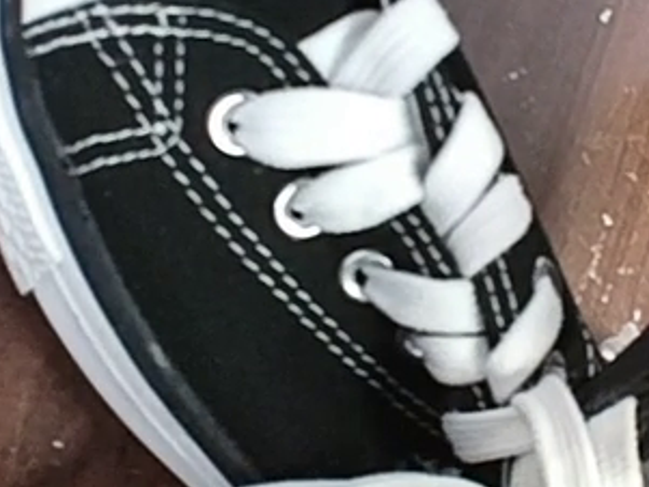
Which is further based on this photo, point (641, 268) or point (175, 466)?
point (641, 268)

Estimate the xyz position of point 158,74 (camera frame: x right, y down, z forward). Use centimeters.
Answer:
(-2.4, -2.3, 9.9)

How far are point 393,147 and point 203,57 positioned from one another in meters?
0.03

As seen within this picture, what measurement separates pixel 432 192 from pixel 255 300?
3.1 centimetres

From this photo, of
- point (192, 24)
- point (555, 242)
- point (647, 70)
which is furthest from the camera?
point (647, 70)

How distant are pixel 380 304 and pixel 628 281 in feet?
0.37

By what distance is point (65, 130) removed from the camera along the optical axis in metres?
0.10

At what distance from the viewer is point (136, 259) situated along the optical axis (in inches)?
3.90

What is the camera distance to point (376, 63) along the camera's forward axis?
107 mm

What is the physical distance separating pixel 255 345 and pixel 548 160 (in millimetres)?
116

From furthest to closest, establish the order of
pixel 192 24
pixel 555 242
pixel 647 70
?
pixel 647 70
pixel 555 242
pixel 192 24

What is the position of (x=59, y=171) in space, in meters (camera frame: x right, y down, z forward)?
(-0.037, -0.009, 0.097)

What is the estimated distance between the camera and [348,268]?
11.5 centimetres

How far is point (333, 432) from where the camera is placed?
10.9 cm

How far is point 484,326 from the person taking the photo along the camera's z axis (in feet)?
0.37

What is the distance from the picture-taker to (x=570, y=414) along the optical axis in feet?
0.33

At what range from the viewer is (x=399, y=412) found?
0.384 ft

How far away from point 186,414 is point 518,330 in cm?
5.2

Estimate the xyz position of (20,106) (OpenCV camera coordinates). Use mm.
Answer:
(-43, -18, 96)

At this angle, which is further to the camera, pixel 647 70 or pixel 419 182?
pixel 647 70

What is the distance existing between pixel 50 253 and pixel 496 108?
0.410ft

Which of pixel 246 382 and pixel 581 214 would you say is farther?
pixel 581 214

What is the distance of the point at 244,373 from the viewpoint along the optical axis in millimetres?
104
